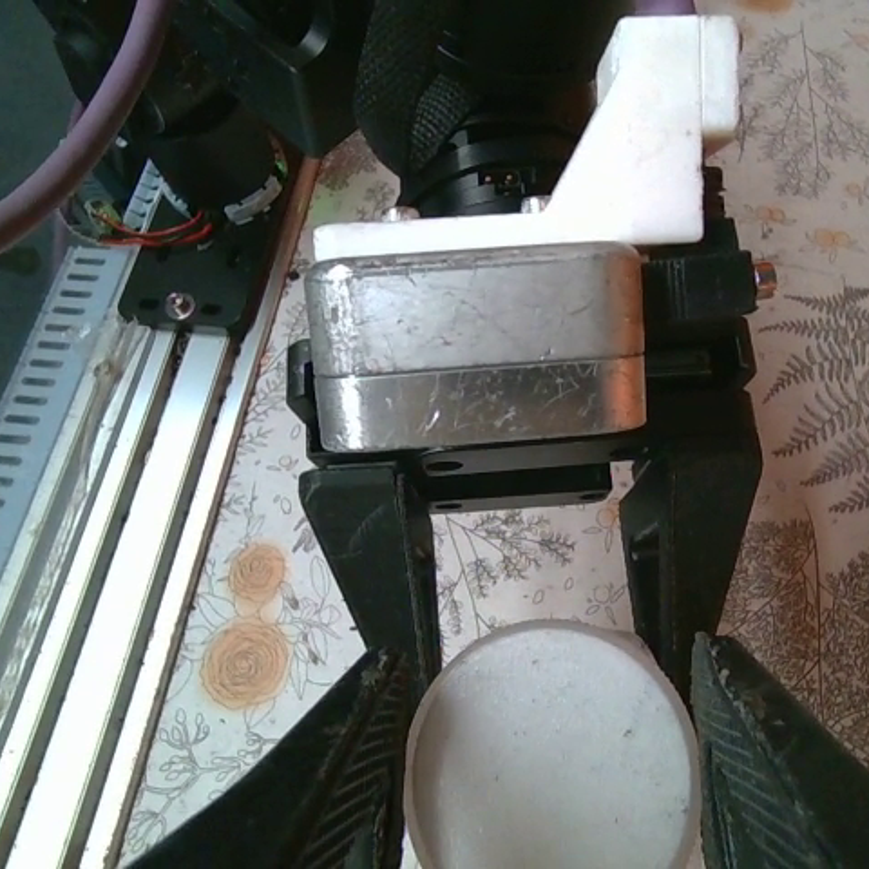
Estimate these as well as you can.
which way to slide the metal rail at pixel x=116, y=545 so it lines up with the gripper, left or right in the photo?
right
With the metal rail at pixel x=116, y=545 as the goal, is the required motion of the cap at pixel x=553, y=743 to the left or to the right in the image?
left
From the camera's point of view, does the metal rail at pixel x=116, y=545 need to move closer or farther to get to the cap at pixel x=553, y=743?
closer
